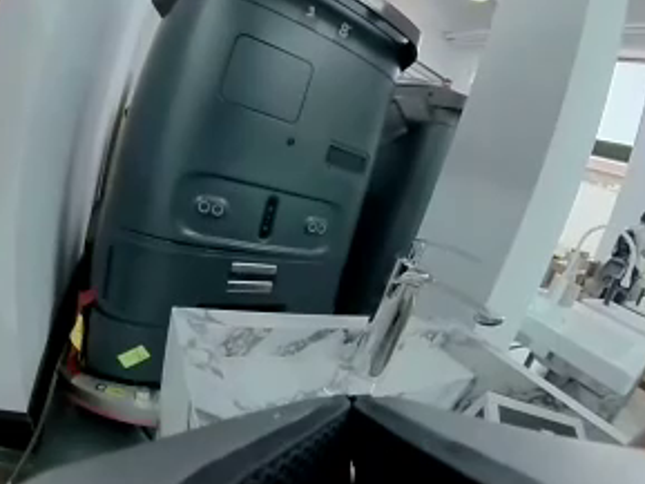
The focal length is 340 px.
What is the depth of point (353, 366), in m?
0.387
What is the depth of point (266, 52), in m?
0.549
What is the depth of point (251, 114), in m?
0.573
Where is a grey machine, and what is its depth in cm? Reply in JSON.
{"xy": [242, 166], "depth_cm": 59.5}
